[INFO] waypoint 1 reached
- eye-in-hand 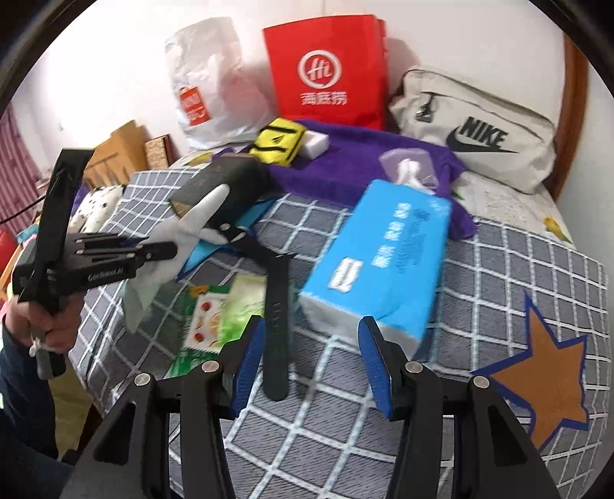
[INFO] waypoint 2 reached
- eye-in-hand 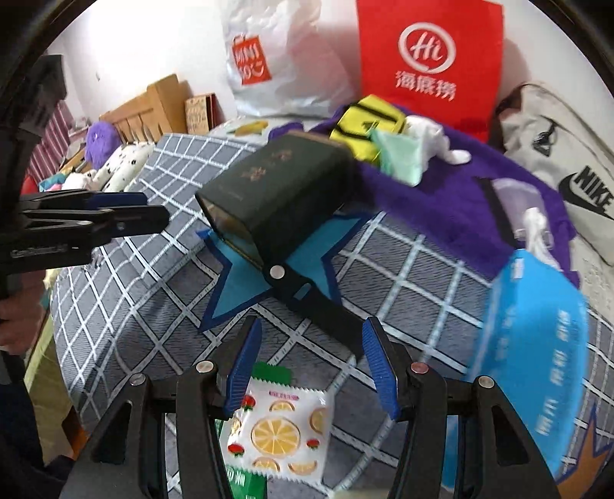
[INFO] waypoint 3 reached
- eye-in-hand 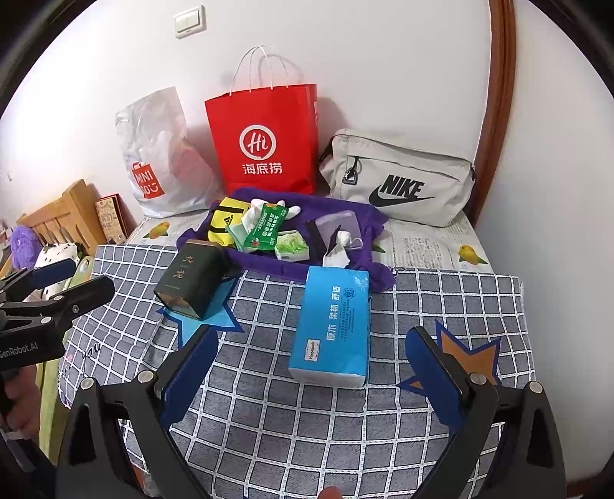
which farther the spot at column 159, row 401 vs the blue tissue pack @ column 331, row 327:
blue tissue pack @ column 331, row 327
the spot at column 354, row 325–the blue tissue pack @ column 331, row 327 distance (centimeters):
3
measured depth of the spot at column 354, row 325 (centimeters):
27
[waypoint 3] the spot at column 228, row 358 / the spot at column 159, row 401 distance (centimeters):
27
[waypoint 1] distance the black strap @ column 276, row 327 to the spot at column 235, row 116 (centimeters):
47
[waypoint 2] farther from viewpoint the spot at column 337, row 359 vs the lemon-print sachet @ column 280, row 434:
spot at column 337, row 359
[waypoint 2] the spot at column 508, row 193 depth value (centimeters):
21
